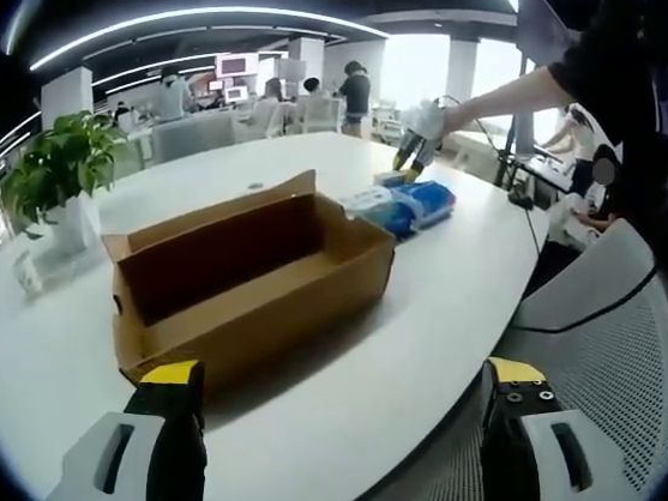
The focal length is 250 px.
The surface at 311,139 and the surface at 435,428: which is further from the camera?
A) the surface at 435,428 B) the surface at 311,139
B
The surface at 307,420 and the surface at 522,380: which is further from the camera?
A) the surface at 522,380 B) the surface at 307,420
B
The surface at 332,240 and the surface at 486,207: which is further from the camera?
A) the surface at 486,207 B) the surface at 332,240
A
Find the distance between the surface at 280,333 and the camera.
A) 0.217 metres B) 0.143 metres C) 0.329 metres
A
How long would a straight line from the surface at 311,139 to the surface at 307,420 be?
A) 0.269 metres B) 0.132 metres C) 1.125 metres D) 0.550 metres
C
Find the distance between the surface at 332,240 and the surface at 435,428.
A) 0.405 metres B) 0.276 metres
B
